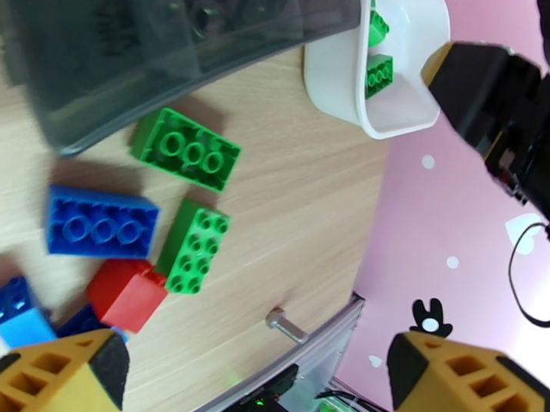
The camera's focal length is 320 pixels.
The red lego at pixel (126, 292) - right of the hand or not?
No

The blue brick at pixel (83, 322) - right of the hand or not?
No

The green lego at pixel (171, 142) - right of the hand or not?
No

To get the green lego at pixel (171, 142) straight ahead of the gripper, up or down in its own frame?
Up

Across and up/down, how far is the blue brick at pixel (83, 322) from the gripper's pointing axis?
Left: 11.3 cm; down: 6.8 cm

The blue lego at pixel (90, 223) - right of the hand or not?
No

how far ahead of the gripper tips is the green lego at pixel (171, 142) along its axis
11.0 cm

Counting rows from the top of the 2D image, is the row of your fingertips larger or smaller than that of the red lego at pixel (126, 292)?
Larger

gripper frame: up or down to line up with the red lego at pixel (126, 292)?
Down

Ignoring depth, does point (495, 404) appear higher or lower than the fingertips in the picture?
Lower

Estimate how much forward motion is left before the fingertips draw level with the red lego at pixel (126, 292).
6.6 cm

